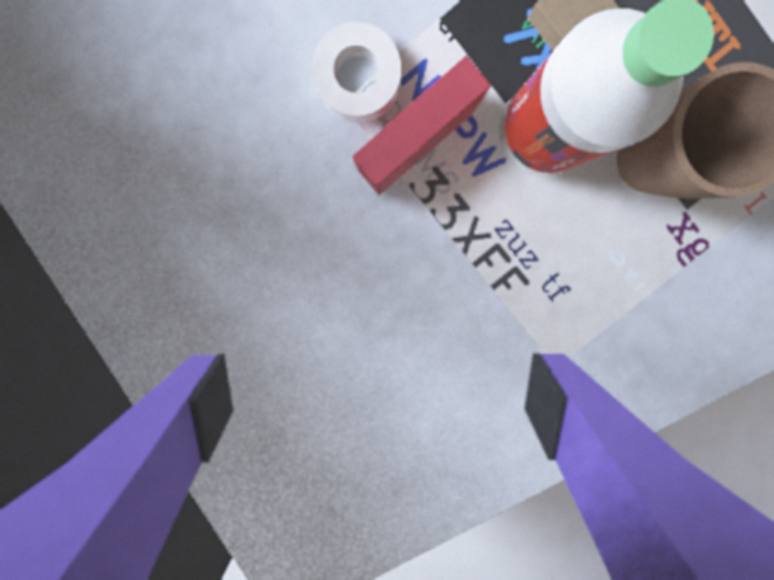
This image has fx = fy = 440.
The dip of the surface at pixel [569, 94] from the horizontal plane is 56 deg.
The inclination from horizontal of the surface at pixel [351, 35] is 0 deg.
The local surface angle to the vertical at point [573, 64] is 34 deg.
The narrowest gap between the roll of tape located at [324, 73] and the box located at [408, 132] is 1.9 centimetres.
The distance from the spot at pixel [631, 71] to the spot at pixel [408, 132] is 12.2 centimetres.
